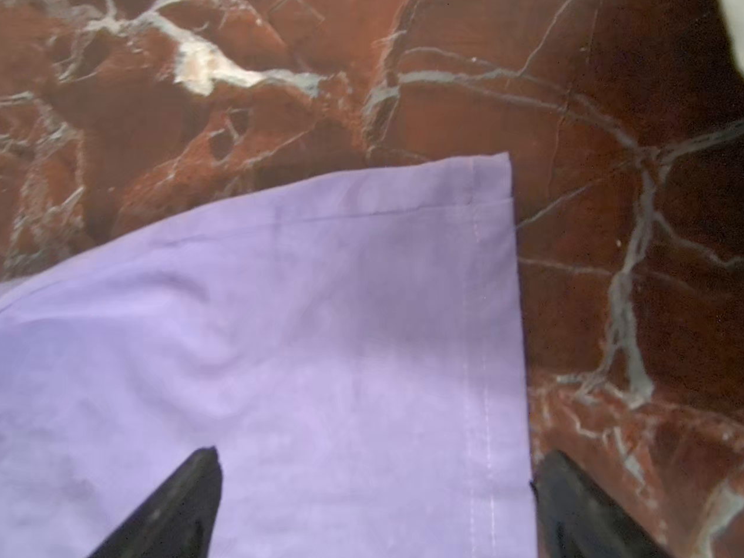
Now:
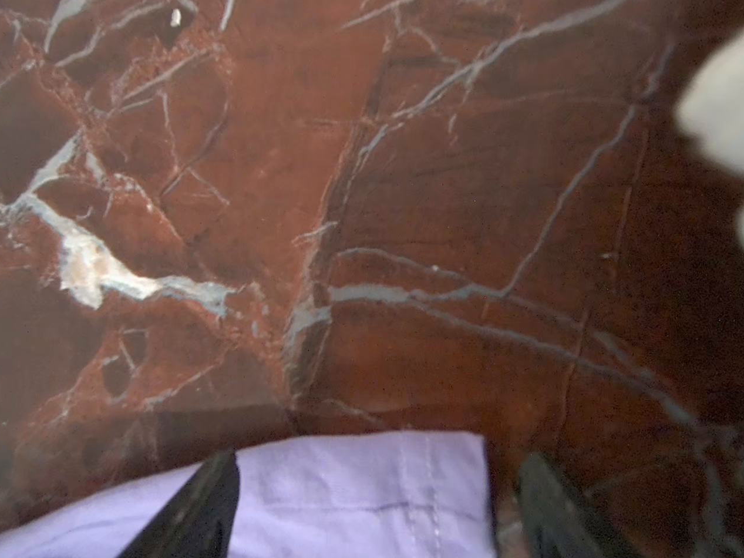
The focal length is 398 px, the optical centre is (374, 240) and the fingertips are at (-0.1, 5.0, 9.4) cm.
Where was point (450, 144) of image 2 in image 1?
out of view
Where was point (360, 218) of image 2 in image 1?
[422, 28]
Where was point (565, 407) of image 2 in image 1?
[558, 142]
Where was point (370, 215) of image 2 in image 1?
[429, 26]
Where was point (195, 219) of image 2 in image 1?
[297, 30]
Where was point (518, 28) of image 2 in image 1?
out of view
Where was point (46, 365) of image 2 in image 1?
[156, 140]
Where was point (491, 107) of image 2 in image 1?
out of view
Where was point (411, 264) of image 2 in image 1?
[457, 57]
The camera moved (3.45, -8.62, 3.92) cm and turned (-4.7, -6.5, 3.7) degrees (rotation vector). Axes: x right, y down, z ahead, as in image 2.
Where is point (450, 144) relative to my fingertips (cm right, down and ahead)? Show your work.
In image 1: out of view, so can't triangulate
Depth by eye ≈ 10.1 cm
Right of the camera = (x − centre x) × depth ÷ focal length = (450 − 374) × 10.1 ÷ 398 = 1.9 cm
Down from the camera = (y − centre y) × depth ÷ focal length = (144 − 240) × 10.1 ÷ 398 = -2.4 cm
From the fingertips = (right, down, depth) − fingertips = (1.9, -2.4, 10.1) − (-0.1, 5.0, 9.4) = (2.0, -7.4, 0.7) cm
If I closed now, would that point be between the fingertips? no
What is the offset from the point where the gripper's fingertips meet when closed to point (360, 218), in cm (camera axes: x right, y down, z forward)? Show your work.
In image 1: (422, 28)
Lens distortion: small
Corrected for the turn = (422, 28) rotated by (4.7, 6.5, -3.7) degrees = (456, -25)
Disparity in y = -25 − 218 = -243 px
Pixels from centre = -25 − 240 = -265 px
Depth = (focal length × move down − pixels from centre × move ahead) ÷ disparity = (398 × (-8.62) − (-265) × 3.92) ÷ (-243) = (-3430.76 − (-1038.8)) ÷ (-243) = -2391.96 ÷ (-243) = 9.8 cm
Right of the camera = (x − centre x) × depth ÷ focal length = (360 − 374) × 9.8 ÷ 398 = -0.3 cm
Down from the camera = (y − centre y) × depth ÷ focal length = (218 − 240) × 9.8 ÷ 398 = -0.5 cm
From the fingertips = (right, down, depth) − fingertips = (-0.3, -0.5, 9.8) − (-0.1, 5.0, 9.4) = (-0.2, -5.5, 0.4) cm
If I closed now, would that point be between the fingertips? no
